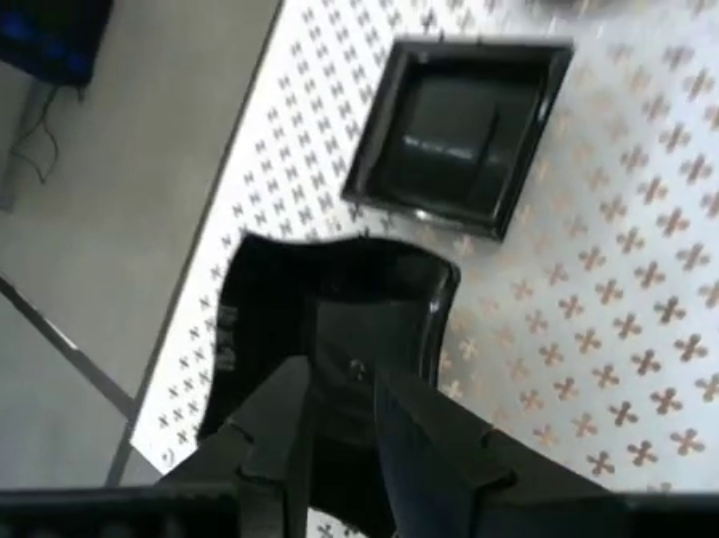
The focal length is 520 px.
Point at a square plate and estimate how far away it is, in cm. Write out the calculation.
Pixel: (466, 95)
Edges: (423, 220), (485, 41)
Apparent size = √((485 - 423)² + (220 - 41)²) = 189 px
Physical size ≈ 6.2 cm
Distance = focal length · physical size / apparent size = 520 · 6.2 / 189 = 17.1 cm
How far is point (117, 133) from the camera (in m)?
2.12
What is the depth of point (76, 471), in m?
1.99
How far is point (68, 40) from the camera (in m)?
2.21
